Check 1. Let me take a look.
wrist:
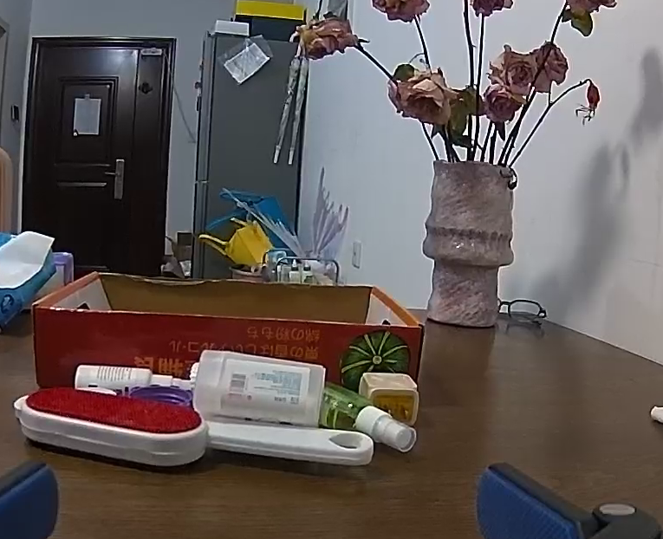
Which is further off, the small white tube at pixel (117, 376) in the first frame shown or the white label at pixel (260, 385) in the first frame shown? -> small white tube
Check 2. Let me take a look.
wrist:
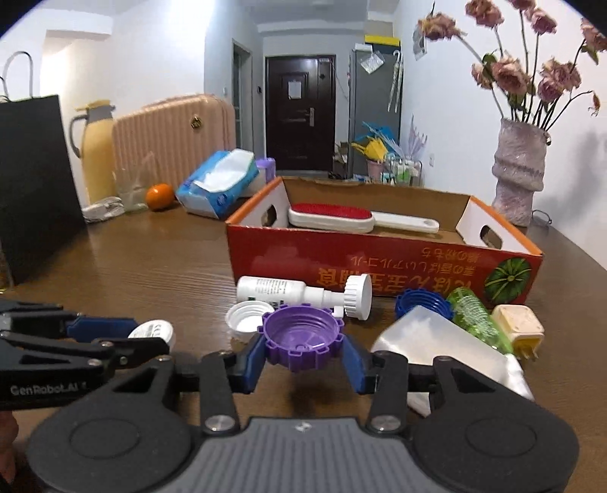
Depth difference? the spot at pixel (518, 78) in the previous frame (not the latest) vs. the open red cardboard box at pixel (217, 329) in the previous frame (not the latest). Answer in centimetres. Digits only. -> 29.5
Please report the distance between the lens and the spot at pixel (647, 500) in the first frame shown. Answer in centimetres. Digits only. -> 37.1
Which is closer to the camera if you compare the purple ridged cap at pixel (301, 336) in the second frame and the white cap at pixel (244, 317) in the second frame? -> purple ridged cap
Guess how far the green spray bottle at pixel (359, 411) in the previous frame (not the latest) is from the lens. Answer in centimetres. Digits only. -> 44.9
